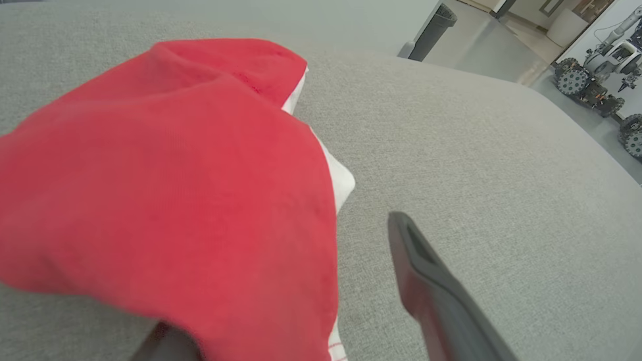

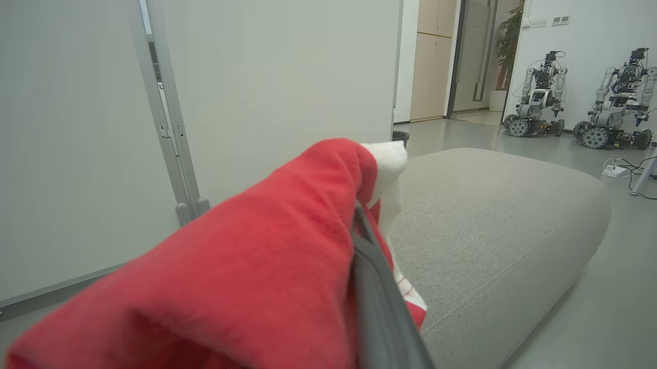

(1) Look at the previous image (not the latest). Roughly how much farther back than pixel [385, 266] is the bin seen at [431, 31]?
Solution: The bin seen at [431, 31] sits 0.910 m further back.
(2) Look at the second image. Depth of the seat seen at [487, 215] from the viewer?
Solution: I'd estimate 0.499 m.
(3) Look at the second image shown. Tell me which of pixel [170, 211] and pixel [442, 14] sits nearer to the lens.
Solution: Pixel [170, 211] is in front.
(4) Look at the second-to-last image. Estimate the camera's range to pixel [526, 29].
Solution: That's 3.645 m.
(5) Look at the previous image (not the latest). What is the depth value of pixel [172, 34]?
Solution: About 0.298 m from the camera.
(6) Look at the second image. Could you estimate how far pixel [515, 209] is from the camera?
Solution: Around 0.525 m.
